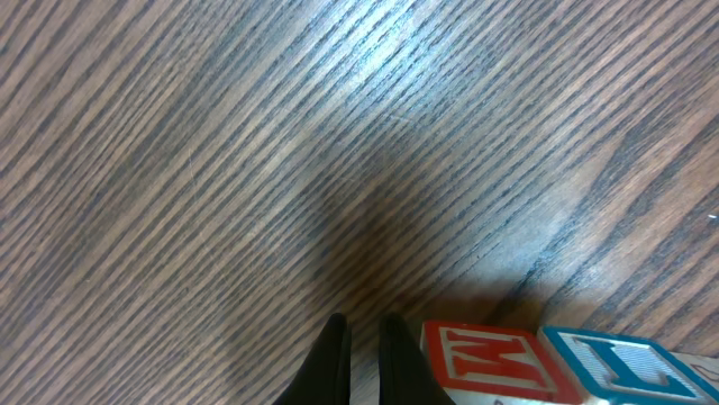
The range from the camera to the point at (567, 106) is 8.9 centimeters.
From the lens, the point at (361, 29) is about 9.2 centimeters away.
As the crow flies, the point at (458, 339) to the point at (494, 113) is 5.7 centimeters.
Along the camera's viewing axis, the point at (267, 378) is 11.1 centimeters out.
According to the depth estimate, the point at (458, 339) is 9.0 centimeters from the camera.
